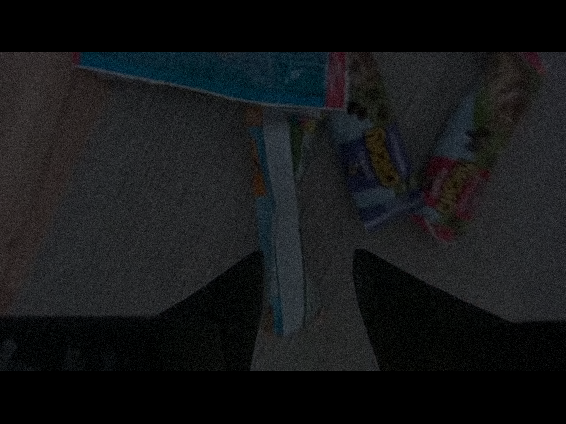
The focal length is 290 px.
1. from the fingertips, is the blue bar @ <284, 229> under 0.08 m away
Yes
